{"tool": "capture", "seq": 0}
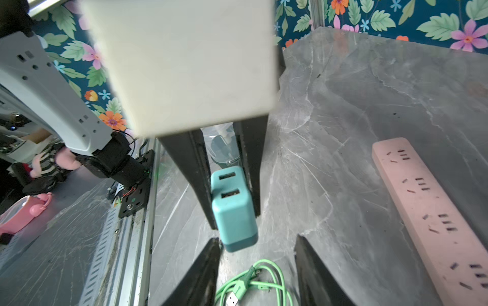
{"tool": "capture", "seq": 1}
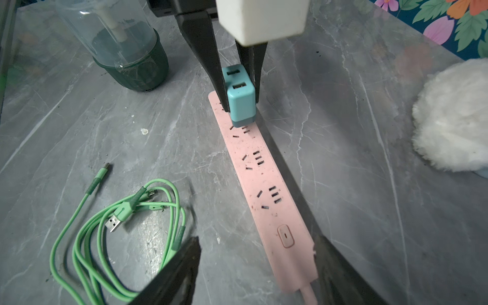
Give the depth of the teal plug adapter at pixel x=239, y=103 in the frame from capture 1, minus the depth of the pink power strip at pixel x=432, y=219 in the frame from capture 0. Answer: -27 millimetres.
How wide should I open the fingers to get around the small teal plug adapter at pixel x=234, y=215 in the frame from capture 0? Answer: 25 millimetres.
